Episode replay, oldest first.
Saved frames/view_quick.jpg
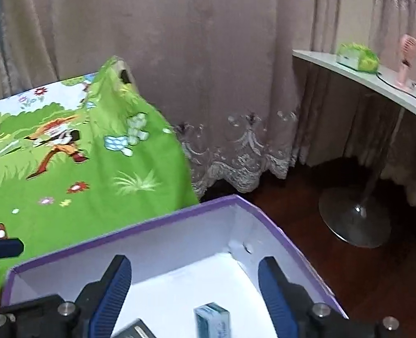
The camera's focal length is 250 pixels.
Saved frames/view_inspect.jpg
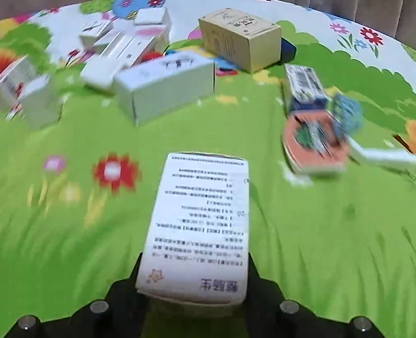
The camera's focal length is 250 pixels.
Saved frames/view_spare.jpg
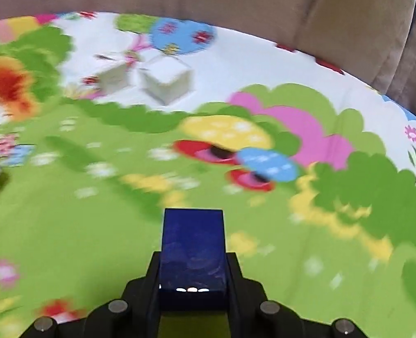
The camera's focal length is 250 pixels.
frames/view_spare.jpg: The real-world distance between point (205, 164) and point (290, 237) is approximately 3.6 in.
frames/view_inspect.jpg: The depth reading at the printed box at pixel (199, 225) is 3.8 in.
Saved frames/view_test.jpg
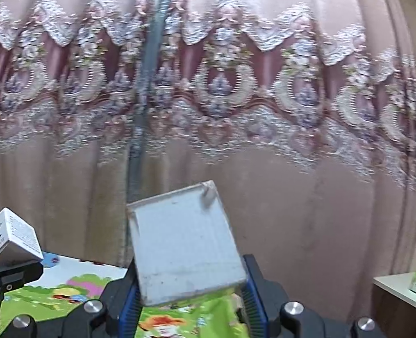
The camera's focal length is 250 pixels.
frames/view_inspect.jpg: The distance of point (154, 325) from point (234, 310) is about 1.8 in.
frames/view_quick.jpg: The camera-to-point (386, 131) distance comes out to 45.5 in.
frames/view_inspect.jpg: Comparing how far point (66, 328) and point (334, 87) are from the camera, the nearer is point (66, 328).
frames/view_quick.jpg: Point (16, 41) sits 19.5 in from the camera.
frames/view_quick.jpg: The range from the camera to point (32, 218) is 11.0 in.
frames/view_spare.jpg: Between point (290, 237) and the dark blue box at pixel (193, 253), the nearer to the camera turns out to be the dark blue box at pixel (193, 253).
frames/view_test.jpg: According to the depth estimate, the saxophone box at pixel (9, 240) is 5.3 in from the camera.
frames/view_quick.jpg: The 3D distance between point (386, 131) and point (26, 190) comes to 61.3 in.
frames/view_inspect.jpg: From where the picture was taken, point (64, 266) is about 4.7 in away.
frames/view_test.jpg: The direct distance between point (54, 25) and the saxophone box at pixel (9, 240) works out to 38.8 in.
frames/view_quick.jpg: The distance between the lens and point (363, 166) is 53.7 in.
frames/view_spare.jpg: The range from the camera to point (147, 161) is 8.1 in.
